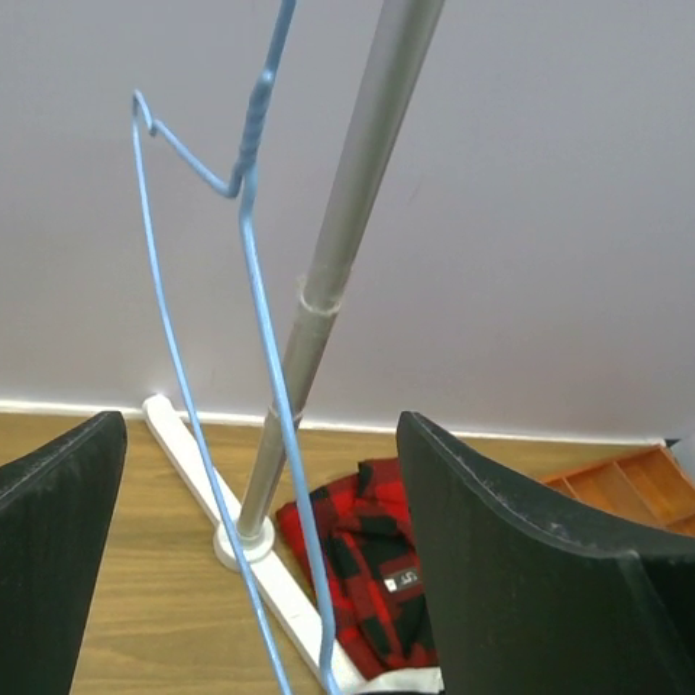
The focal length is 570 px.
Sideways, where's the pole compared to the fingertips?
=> 47 millimeters to the right
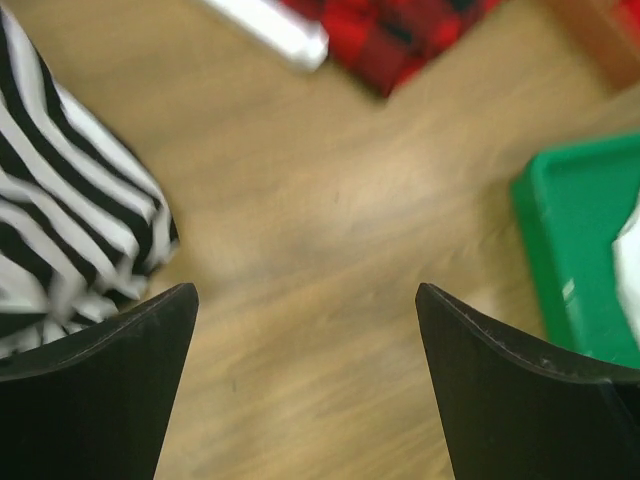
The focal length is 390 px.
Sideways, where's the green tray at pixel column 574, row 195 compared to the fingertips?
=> 242 millimeters to the right
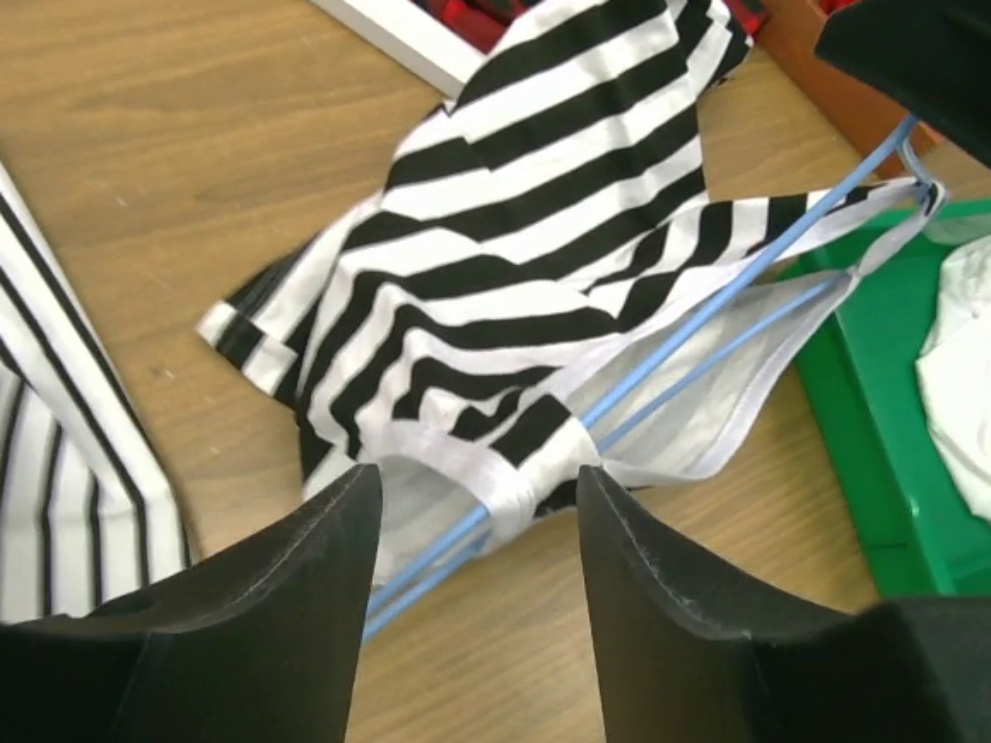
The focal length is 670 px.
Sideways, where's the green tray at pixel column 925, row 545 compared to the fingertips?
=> 233 millimeters to the right
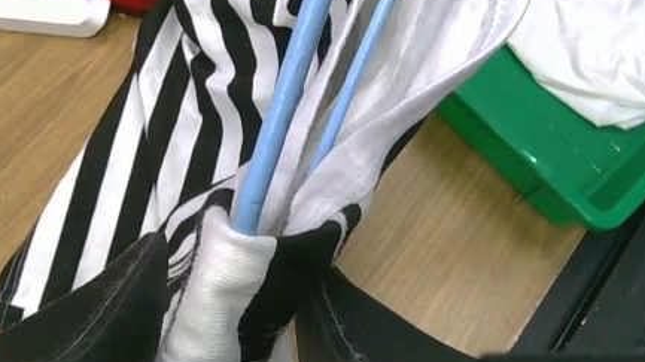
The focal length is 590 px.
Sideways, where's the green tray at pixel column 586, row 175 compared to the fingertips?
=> 273 millimeters to the right
